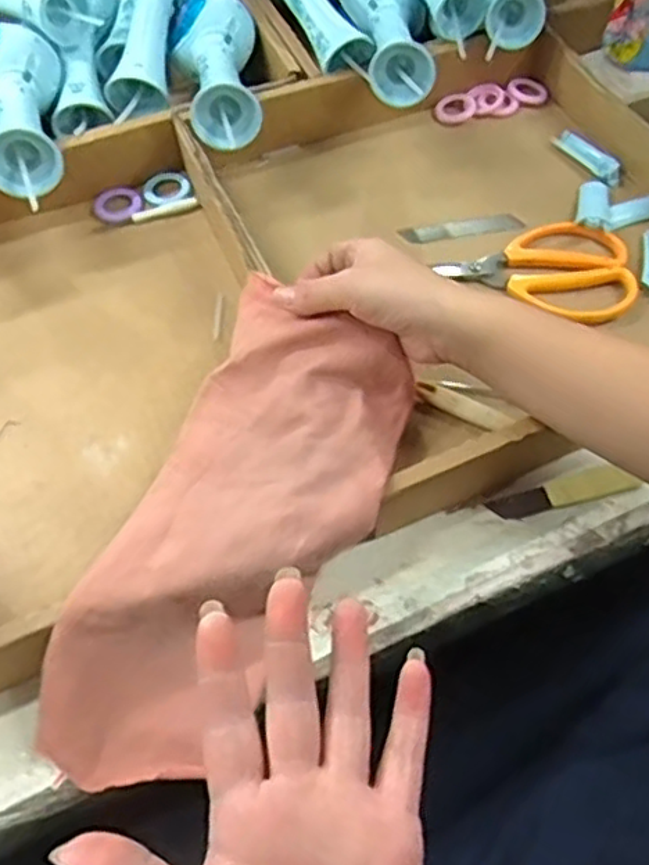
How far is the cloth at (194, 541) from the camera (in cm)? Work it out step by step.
Endpoints: (357, 319), (90, 791)
True size ≈ 30.6 cm
Size in pixels = sqrt((357 - 90)^2 + (791 - 319)^2) = 542 px
Focal length ≈ 780 px
Distance from the camera = focal length * true size / size in pixels = 780 * 30.6 / 542 = 44.0 cm
